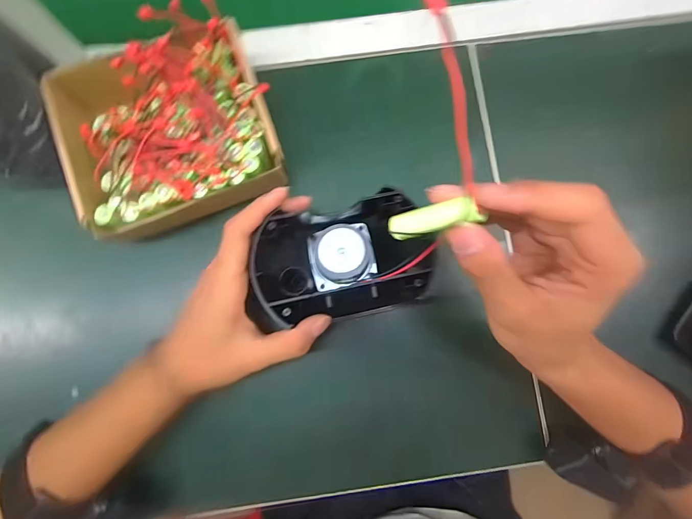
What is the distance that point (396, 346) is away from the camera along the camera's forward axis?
13.54 inches

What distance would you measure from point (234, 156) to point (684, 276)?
1.588 feet

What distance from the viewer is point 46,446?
0.848 feet

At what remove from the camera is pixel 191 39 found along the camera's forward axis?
279mm

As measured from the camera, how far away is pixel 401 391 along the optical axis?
34.1 centimetres

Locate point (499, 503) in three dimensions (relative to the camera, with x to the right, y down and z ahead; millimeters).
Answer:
(189, 302, 440)

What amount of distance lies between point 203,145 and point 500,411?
1.118ft

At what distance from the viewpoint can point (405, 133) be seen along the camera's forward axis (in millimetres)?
482

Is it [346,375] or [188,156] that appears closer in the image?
[188,156]

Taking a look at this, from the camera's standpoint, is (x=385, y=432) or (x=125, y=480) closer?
(x=125, y=480)

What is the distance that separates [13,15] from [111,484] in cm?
36.3

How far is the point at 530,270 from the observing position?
0.229m

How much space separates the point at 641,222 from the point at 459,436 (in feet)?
1.108

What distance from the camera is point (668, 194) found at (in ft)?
1.317

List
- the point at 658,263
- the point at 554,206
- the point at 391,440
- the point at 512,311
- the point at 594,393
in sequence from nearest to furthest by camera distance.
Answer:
the point at 554,206 < the point at 512,311 < the point at 594,393 < the point at 391,440 < the point at 658,263

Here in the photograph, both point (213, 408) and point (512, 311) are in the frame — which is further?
point (213, 408)

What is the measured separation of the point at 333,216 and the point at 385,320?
11.5 cm

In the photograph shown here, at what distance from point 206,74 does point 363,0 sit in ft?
2.307

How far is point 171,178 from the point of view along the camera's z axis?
27.4 centimetres

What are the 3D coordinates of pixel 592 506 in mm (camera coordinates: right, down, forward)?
(725, 728, 1048)

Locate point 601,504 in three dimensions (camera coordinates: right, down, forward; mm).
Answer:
(746, 716, 1038)

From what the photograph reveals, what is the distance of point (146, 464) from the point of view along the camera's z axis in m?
0.286

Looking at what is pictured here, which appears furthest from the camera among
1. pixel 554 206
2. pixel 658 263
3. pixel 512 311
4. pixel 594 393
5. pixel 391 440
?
pixel 658 263
